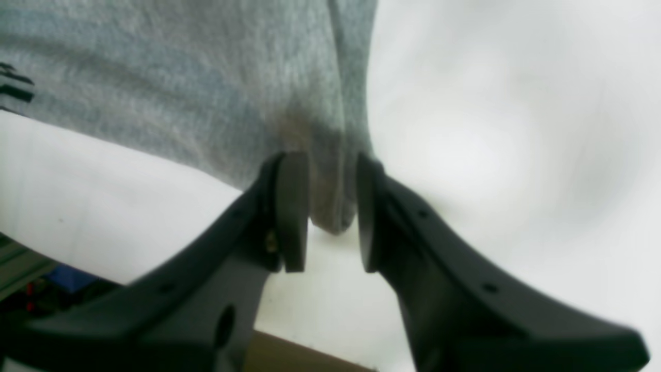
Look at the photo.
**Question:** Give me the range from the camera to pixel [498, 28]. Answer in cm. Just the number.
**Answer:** 12.4

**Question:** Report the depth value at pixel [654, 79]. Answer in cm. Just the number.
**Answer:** 12.3

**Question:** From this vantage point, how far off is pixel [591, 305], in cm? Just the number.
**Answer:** 15.9

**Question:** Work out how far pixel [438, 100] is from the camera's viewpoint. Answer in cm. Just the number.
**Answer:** 13.7

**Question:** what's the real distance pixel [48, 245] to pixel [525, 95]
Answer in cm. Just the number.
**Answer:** 30.6

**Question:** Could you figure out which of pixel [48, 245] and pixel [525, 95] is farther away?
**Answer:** pixel [48, 245]

